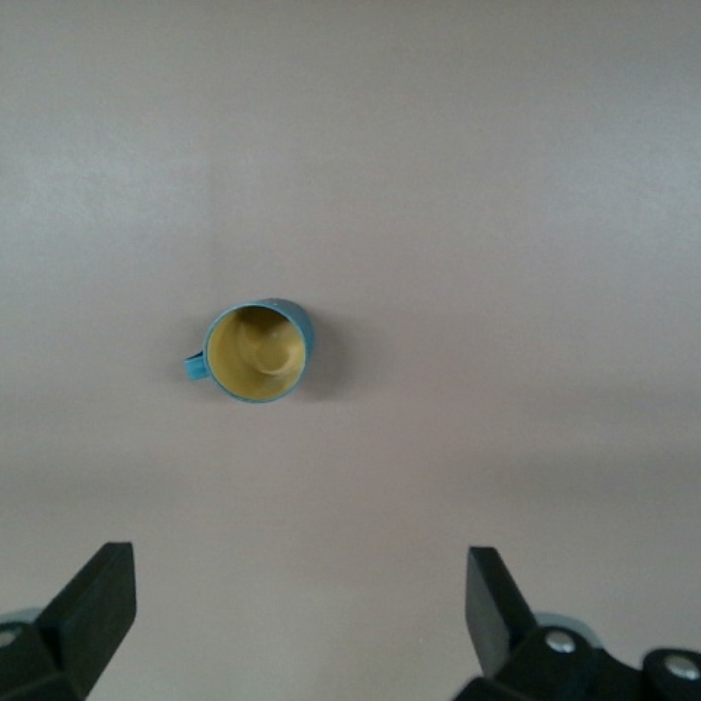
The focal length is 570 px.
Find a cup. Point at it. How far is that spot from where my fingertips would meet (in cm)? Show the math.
Where the fingertips would meet: at (306, 558), depth: about 16.4 cm
Cup: at (260, 342), depth: about 54.4 cm
Ahead = object depth - fingertip depth = 54.4 - 16.4 = 38.0 cm
Right of the fingertips: about -6.9 cm
Down from the fingertips: about -7.0 cm
Straight-line distance = sqrt(ahead^2 + right^2 + down^2) = sqrt(38.0^2 + (-6.9)^2 + (-7.0)^2) = 39.3 cm
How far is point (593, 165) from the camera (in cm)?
50.6
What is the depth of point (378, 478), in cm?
56.0
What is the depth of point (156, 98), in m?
0.52
